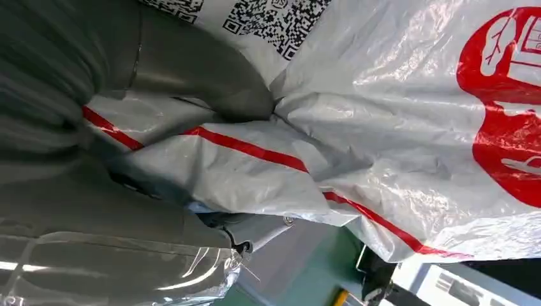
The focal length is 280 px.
the depth at the surface at x=286, y=274?
Answer:
~365 mm
What's the camera depth reading for the surface at x=386, y=286?
Answer:
~516 mm
Distance, the surface at x=286, y=274 to the surface at x=386, y=286?
Answer:
~264 mm
Could you estimate how far the surface at x=291, y=265 is from the camera?
Answer:
~367 mm
